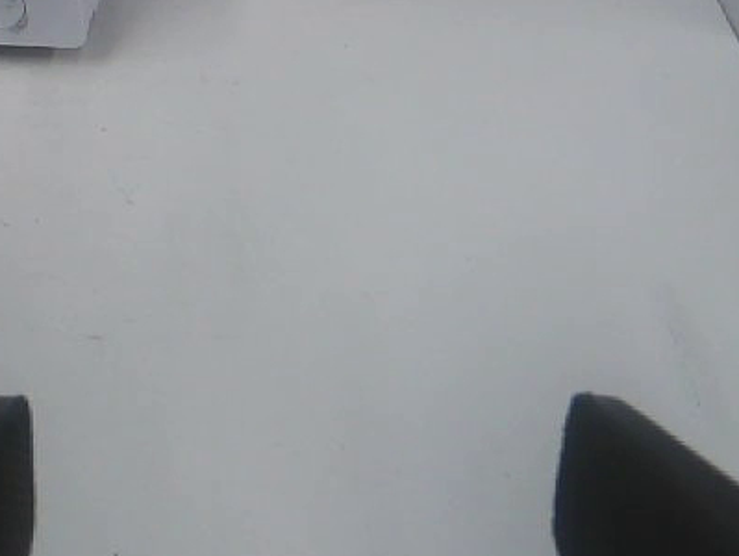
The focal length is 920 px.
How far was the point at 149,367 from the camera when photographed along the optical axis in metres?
0.40

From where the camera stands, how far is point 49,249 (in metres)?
0.43

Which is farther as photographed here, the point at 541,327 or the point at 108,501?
the point at 541,327

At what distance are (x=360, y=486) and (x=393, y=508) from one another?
16mm

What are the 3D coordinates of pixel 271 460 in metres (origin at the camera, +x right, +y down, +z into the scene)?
(-0.041, 0.075, 0.383)

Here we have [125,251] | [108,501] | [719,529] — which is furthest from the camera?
[125,251]

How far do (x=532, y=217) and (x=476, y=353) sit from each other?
0.09m

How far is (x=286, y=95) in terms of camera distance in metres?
0.51

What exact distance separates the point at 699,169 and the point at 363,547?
285 millimetres

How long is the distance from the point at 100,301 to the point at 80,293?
0.41 inches

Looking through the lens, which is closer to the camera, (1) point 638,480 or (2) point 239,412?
(1) point 638,480

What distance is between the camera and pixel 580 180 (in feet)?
1.64

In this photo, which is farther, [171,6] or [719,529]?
[171,6]

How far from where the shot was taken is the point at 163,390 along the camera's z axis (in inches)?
15.61

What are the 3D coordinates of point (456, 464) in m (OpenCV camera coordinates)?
(0.035, 0.076, 0.392)

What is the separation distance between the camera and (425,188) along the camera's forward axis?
48.4 cm

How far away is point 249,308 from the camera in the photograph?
42.6 cm

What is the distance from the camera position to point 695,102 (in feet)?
1.80

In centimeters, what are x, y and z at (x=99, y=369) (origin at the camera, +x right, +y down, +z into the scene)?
(-11.8, 4.0, 39.9)

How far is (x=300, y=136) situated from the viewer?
1.629 ft

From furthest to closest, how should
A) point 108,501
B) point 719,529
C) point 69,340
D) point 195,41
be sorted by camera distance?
point 195,41, point 69,340, point 108,501, point 719,529

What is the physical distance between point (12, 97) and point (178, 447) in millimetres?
232

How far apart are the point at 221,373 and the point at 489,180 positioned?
18.1 cm
